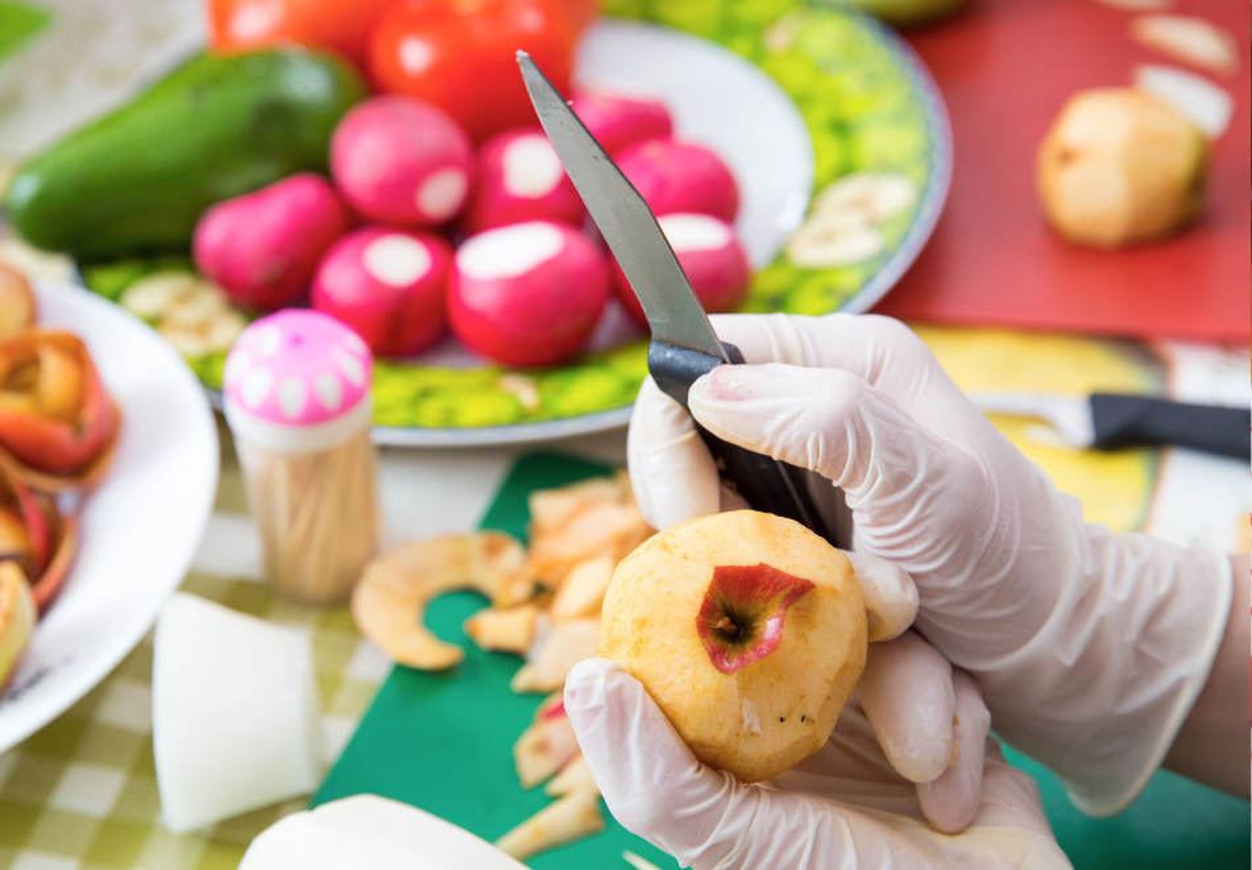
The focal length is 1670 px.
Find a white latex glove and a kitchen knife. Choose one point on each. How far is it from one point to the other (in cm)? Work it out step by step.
White latex glove: at (961, 537), depth ≈ 45.3 cm
Kitchen knife: at (664, 301), depth ≈ 43.9 cm
Offset across the image ≈ 10.2 cm
Depth offset = 45.3 - 43.9 = 1.4 cm
Straight-line distance = sqrt(offset across the image^2 + depth offset^2) = sqrt(10.2^2 + 1.4^2) = 10.3 cm
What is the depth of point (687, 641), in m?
0.402
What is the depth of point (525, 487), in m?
0.659
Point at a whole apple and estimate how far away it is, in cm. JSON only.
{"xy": [739, 637], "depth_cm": 40.5}
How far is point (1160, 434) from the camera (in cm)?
63.1
